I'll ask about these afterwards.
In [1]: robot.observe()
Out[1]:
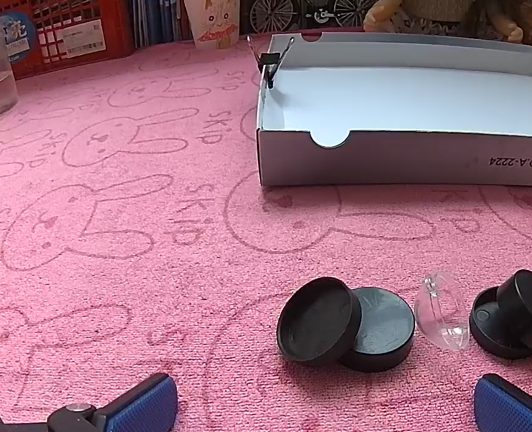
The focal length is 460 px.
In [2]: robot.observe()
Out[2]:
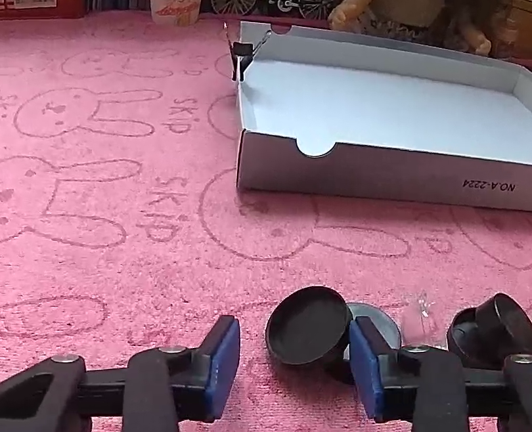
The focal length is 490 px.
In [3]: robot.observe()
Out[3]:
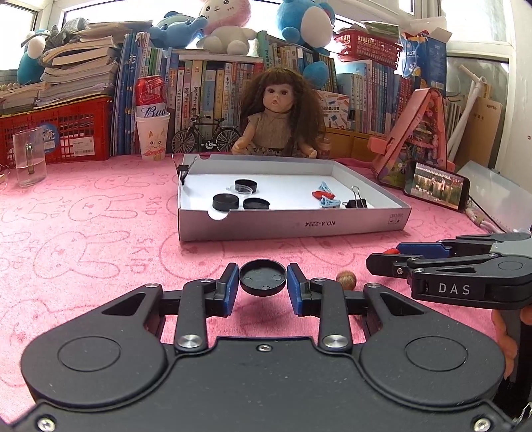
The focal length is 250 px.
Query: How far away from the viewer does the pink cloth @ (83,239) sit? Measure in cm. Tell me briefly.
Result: About 20.6 cm from the camera.
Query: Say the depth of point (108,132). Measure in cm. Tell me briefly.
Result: Somewhere near 47.3 cm.
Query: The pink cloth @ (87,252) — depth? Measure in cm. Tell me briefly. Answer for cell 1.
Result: Roughly 22.6 cm.
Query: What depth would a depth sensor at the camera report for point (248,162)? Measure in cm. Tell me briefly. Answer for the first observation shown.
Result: The depth is 28.2 cm.
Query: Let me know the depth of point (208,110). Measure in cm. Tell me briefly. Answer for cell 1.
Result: It's roughly 35.7 cm from the lens.
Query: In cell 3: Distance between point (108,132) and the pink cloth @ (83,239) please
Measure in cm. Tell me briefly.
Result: About 38.1 cm.
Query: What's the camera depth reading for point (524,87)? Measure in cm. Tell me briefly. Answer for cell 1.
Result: Roughly 37.7 cm from the viewpoint.
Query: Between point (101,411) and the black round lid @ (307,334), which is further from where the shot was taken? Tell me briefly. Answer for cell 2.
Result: The black round lid @ (307,334) is further away.
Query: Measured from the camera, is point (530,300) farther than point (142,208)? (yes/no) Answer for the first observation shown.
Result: no
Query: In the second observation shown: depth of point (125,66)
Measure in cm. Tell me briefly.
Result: 40.4 cm.
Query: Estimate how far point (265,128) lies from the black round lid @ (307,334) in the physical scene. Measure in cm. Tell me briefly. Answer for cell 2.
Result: It comes to 17.8 cm.
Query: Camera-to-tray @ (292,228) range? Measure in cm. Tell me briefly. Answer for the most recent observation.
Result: Roughly 25.7 cm.
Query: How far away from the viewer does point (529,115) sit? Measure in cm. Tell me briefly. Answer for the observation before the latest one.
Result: About 42.6 cm.
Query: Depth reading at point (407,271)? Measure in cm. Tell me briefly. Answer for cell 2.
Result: That's 22.8 cm.
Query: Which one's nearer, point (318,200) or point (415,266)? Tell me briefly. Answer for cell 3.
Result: Point (415,266) is in front.
